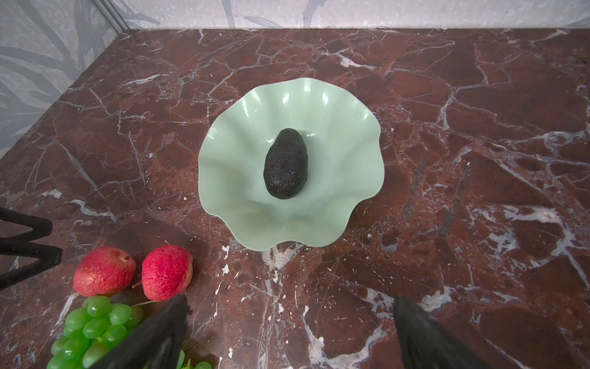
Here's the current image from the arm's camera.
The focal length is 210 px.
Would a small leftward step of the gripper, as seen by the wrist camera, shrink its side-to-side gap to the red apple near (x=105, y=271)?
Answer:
Yes
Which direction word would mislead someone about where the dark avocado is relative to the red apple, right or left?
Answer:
Left
